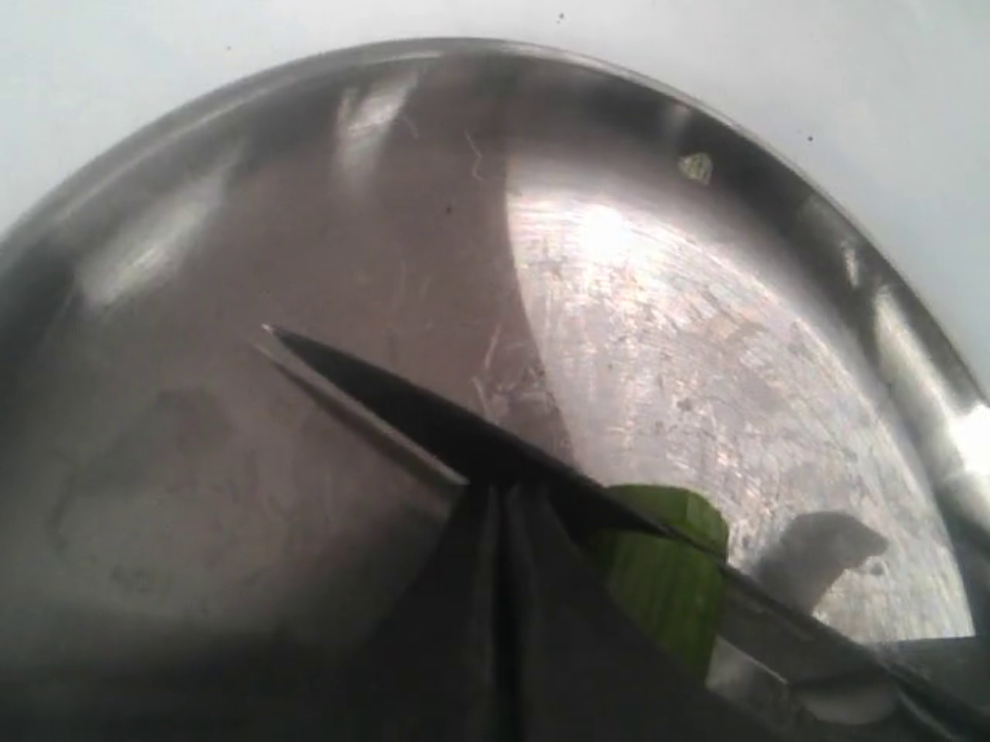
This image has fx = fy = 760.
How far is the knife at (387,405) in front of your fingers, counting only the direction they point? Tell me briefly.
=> 2.0 centimeters or so.
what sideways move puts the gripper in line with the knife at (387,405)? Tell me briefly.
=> Roughly 2.0 centimeters left.
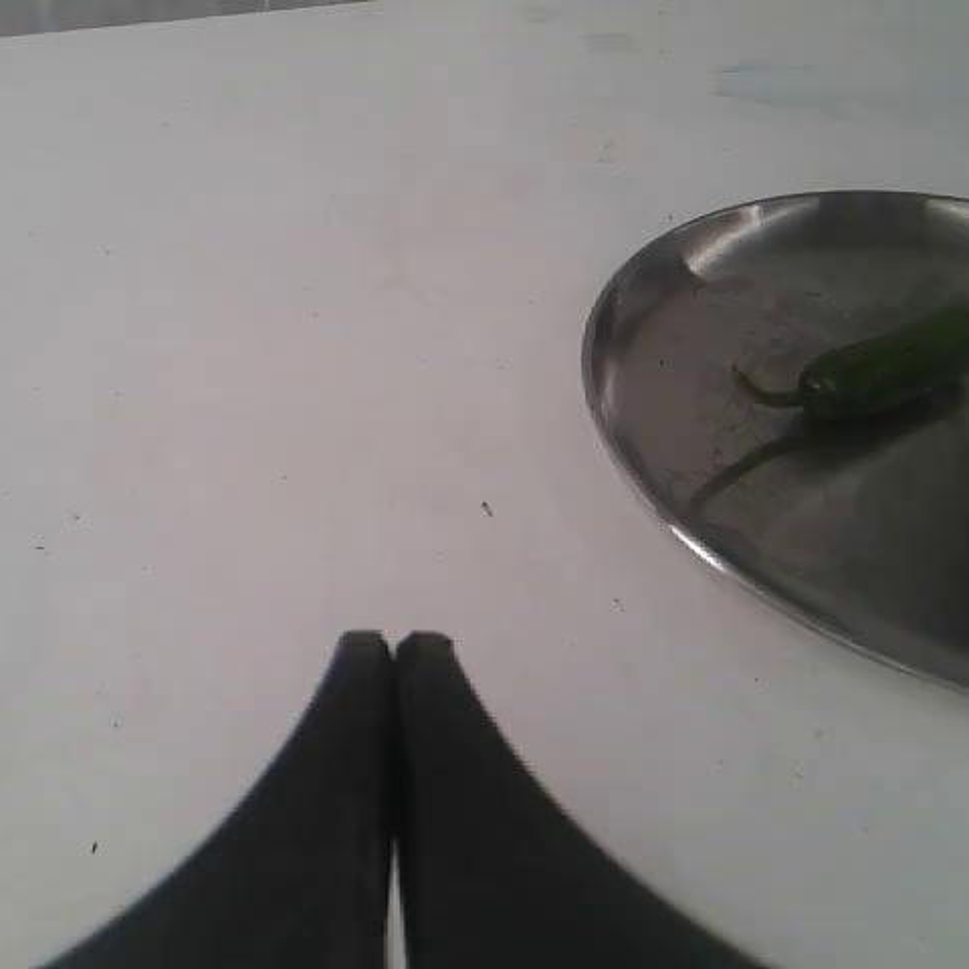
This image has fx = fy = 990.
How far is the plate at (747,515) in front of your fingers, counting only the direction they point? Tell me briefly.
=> 17.6 centimeters or so.
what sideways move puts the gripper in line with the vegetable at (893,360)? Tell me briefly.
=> Roughly 16.6 centimeters right.
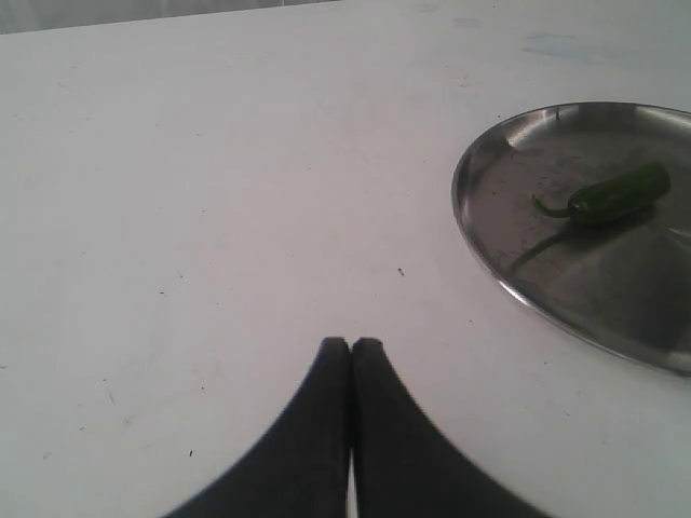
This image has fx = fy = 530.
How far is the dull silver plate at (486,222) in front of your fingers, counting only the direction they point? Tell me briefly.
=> 22.1 centimeters or so.
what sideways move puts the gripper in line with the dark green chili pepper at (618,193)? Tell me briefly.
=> Roughly 16.6 centimeters right.
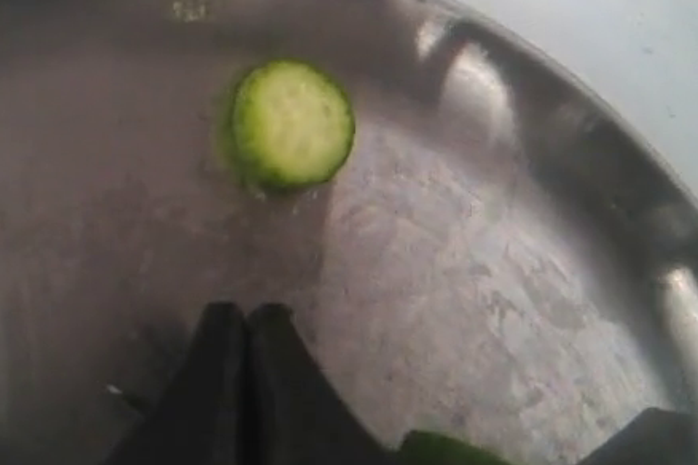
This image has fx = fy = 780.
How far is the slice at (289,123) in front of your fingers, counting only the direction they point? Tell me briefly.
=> 3.4 centimeters or so.
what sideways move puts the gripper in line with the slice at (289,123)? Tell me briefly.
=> Roughly 0.8 centimeters right.
